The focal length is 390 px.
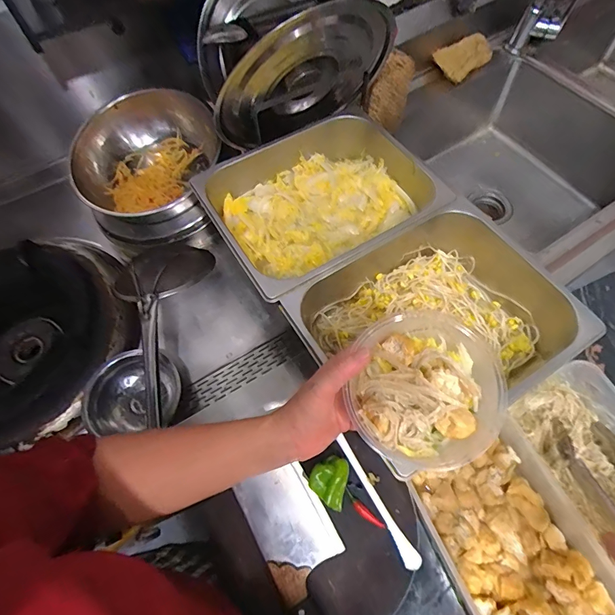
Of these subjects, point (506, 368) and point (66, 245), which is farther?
point (66, 245)

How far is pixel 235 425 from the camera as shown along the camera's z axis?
37.5 centimetres

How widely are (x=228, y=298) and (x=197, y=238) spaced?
0.139m

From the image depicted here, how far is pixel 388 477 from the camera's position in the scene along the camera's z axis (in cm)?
48.8

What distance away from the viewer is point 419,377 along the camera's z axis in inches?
14.91

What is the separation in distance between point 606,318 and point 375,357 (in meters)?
0.452

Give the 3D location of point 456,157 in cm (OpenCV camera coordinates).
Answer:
(40.8, -41.0, 107.3)

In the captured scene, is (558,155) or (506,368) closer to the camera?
(506,368)

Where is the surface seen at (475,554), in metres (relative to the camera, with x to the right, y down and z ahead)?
(0.194, 0.286, 0.453)

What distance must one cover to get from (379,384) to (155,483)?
0.227m

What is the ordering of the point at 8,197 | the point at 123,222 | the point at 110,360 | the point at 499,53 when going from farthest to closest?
1. the point at 499,53
2. the point at 8,197
3. the point at 123,222
4. the point at 110,360

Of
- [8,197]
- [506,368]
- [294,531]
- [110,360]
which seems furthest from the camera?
[8,197]

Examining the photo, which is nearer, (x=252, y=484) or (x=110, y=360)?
(x=252, y=484)

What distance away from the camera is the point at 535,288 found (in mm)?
574

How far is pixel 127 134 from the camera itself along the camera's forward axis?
762 millimetres

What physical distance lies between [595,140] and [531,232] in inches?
14.09

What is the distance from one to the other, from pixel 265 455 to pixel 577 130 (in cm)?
115.3

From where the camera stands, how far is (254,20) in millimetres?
590

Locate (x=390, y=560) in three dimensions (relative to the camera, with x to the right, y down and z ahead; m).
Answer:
(0.096, 0.291, 0.451)

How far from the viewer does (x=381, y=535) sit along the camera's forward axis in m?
0.462

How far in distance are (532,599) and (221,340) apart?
527 mm

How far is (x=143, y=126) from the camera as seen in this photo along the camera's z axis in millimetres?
775

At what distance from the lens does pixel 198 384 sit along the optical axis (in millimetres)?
629
